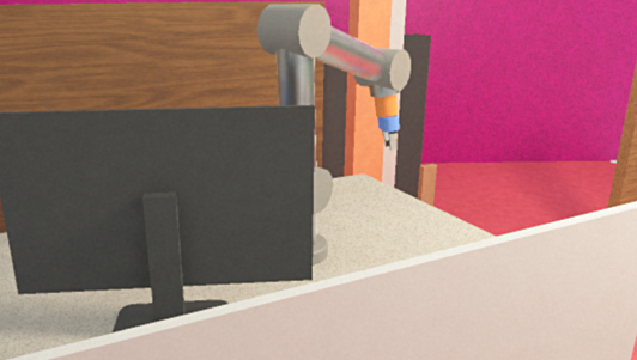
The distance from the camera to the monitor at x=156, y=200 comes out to 931 millimetres.
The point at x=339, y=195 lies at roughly 1780 millimetres from the camera.
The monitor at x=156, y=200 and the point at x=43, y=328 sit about 371 millimetres from each other.
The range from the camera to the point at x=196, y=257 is 1004 millimetres.
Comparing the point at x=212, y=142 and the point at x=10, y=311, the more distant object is the point at x=10, y=311.
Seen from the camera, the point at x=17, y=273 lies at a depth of 960 millimetres.
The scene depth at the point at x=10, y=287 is 1174 millimetres.
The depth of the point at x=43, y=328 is 1032 millimetres.
